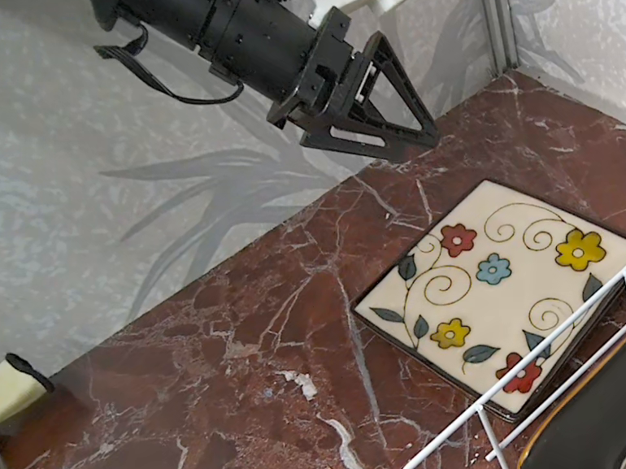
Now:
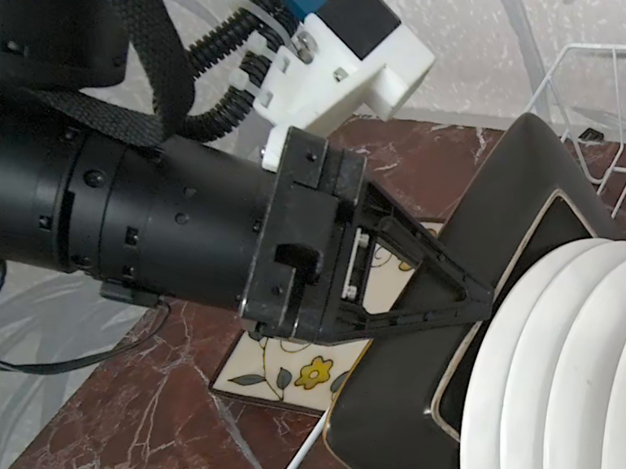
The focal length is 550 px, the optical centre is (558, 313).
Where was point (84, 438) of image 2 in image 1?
[225, 306]
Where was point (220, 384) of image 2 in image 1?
[362, 308]
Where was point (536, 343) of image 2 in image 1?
out of view
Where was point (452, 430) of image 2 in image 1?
out of view
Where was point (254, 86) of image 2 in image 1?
moved
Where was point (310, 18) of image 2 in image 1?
moved
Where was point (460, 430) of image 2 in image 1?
out of view
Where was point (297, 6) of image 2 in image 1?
moved
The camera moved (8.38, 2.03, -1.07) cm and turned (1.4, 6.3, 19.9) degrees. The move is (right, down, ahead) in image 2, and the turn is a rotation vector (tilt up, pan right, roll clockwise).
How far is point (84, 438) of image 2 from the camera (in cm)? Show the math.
In image 1: (225, 306)
Lens distortion: small, but non-square pixels can throw off triangulation
Depth by eye ≈ 55.9 cm
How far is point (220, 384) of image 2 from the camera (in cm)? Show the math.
In image 1: (362, 308)
Lens distortion: small
Without the rotation = (362, 308) rotated by (-1.4, -6.3, -19.9) degrees = (305, 402)
Parallax in x = 305 − 220 = 85 px
Pixels from centre = 305 − 558 = -253 px
Depth = (focal length × move right − pixels from centre × move ahead) ÷ parallax = (550 × 8.38 − (-253) × (-1.07)) ÷ 85 = (4609 − 270.71) ÷ 85 = 4338.29 ÷ 85 = 51.0 cm
